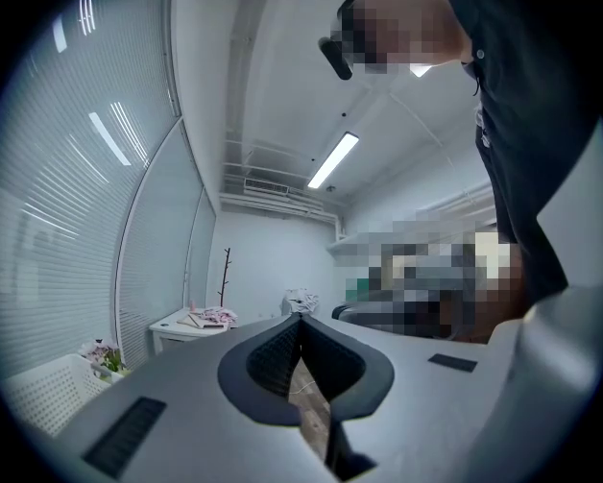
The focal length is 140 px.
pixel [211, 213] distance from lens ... 232.5 centimeters
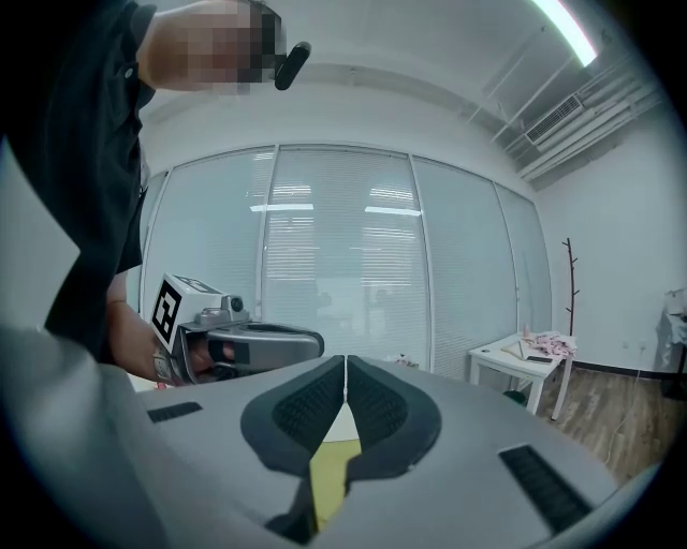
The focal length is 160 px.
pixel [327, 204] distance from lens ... 101.7 centimeters
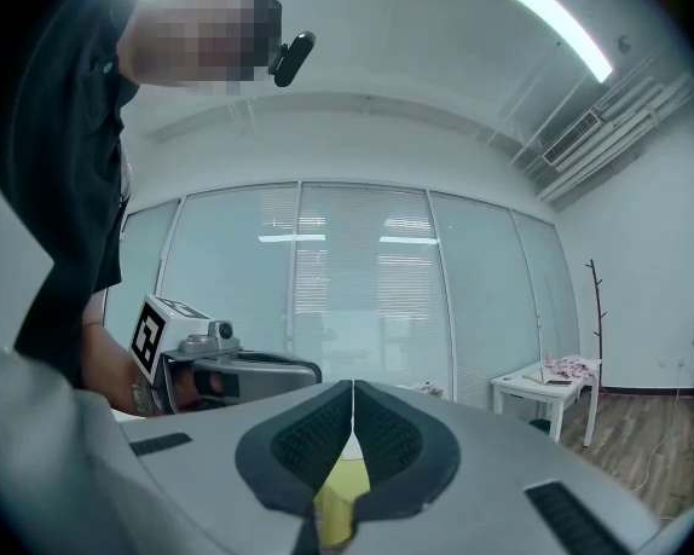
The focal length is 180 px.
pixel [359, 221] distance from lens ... 132.8 centimeters
